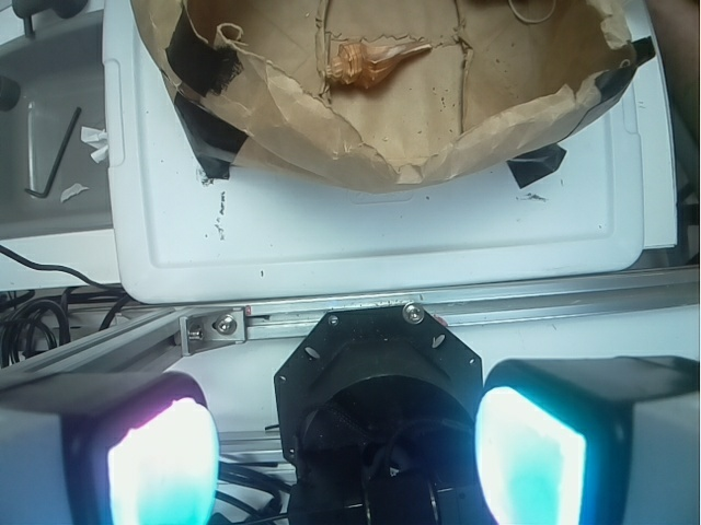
Camera-to-seashell at [371, 60] range? Tell me briefly.
24.9 centimetres or so.
Say whether the surface at [318, 252] is located less than 50 centimetres from the camera that shot this. (Y/N)
Y.
What's the camera depth reading for the surface at [342, 70]? Tell me briefly.
Roughly 25.0 centimetres from the viewpoint.
How far is the seashell at [371, 60] away from the surface at [233, 225]? Tell me briefly.
I get 15.9 centimetres.
Say the depth of the surface at [244, 265]. Tell me briefly.
Estimated at 28.5 centimetres.
Looking at this photo, what's the depth of the surface at [452, 109]? Tell me briefly.
It's about 26.4 centimetres away.
Tell me the distance between the surface at [318, 252] and the surface at [342, 70]. Tell me briefly.
Straight line: 13.2 centimetres.
